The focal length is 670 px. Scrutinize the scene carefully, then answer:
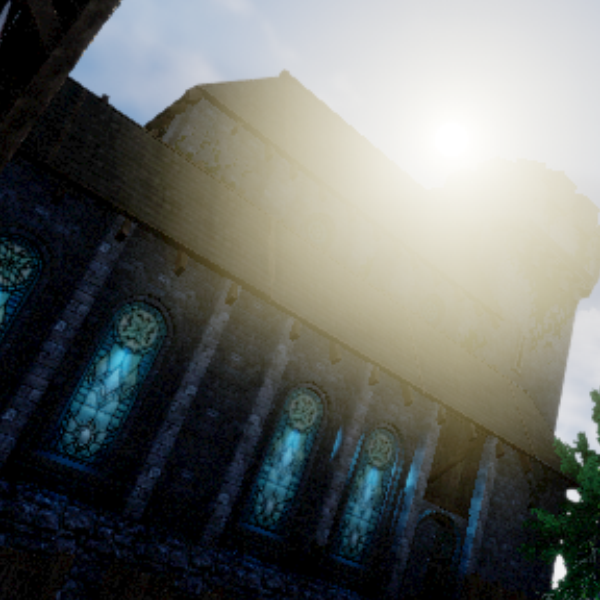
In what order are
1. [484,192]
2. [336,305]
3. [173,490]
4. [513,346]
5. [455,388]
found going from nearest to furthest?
[173,490], [336,305], [455,388], [513,346], [484,192]

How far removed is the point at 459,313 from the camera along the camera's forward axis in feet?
88.4

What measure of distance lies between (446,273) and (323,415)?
9754mm

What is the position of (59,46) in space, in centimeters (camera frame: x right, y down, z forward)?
(-291, -317, 880)

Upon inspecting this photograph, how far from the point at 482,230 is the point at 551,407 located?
8.95 metres

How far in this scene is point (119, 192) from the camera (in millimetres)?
16284

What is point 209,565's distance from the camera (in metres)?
16.0

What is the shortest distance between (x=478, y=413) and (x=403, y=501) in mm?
4222

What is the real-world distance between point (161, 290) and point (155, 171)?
3.24m

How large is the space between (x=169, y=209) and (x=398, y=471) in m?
10.1

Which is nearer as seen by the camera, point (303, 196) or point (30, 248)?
point (30, 248)

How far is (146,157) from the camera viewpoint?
18.0m

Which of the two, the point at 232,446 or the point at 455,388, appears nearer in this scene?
the point at 232,446

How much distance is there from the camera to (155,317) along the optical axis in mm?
16713

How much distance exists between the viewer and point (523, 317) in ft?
96.5

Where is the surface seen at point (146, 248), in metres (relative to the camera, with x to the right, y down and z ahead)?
(-3.50, -1.25, 16.73)

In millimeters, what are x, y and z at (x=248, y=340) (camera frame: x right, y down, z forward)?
(-1196, 1029, 17934)

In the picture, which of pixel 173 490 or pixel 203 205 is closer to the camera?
pixel 173 490

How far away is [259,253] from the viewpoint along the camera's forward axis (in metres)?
18.9

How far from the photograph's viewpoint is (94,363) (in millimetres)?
15838

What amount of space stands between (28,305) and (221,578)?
7.43m

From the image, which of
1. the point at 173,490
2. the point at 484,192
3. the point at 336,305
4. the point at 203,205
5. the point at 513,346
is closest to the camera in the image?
the point at 173,490

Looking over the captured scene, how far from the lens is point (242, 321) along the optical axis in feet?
58.7
